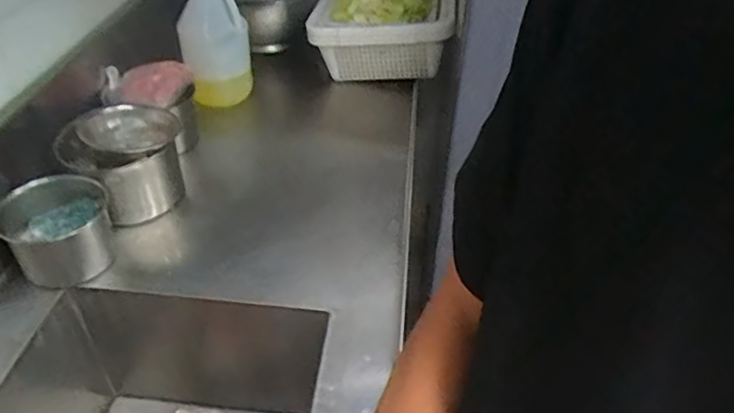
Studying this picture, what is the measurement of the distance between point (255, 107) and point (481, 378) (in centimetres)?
112.1

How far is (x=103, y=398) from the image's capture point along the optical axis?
3.455 feet

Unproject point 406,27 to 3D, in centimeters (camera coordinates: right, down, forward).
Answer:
(8.9, -40.3, 128.7)

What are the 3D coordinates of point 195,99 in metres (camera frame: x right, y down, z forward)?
(-0.343, -0.214, 1.141)

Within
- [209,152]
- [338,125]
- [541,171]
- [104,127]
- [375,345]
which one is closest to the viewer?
[541,171]

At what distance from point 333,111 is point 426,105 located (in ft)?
0.75

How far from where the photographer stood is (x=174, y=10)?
106.8 centimetres

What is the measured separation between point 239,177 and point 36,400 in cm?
58.1

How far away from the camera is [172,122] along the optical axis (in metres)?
1.06

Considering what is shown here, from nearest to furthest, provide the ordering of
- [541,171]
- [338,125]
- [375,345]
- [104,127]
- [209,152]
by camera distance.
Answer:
[541,171]
[375,345]
[104,127]
[209,152]
[338,125]

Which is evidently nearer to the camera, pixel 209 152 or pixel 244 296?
pixel 244 296

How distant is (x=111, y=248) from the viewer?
938 millimetres

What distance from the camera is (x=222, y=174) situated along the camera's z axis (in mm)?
1246

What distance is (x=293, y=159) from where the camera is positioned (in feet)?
4.79

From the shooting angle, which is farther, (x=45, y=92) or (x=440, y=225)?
(x=440, y=225)

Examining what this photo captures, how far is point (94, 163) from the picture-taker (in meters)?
0.99

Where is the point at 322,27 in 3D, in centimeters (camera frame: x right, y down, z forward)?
(-10.2, -40.5, 129.4)

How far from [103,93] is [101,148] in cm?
10.8

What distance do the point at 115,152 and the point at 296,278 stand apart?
0.39m

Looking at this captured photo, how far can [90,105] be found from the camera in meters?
0.99

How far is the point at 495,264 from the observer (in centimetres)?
33.0

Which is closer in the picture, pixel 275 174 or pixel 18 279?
pixel 18 279

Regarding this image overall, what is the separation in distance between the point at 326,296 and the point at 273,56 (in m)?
0.78
